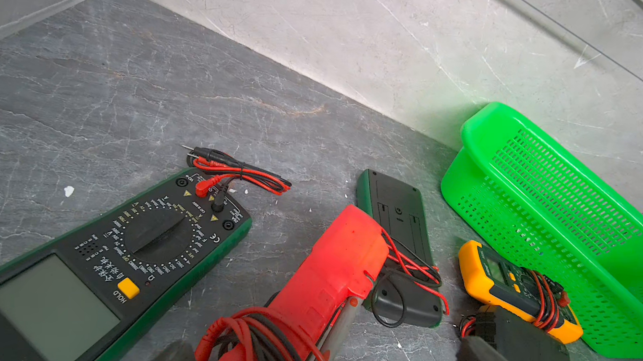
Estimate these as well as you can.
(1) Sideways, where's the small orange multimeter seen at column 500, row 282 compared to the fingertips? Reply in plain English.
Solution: Relative to the jaws, the side-to-side position of the small orange multimeter seen at column 500, row 282 is 19.1 cm right.
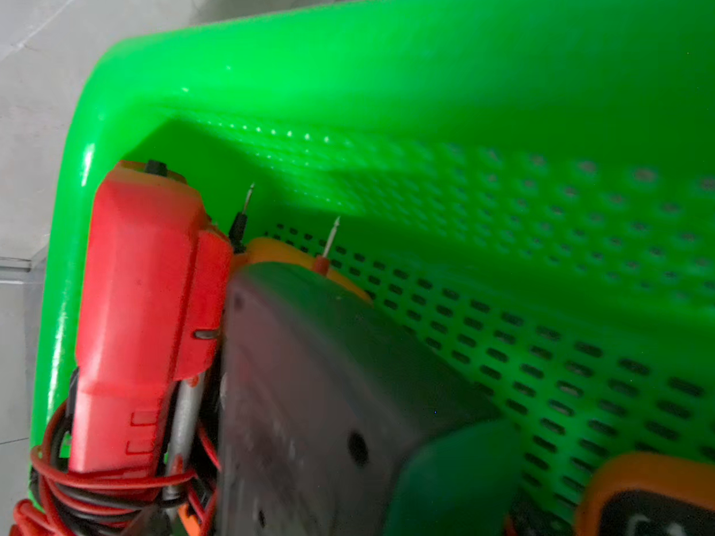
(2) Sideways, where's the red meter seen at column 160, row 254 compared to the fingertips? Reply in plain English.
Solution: Relative to the jaws, the side-to-side position of the red meter seen at column 160, row 254 is 5.3 cm left.
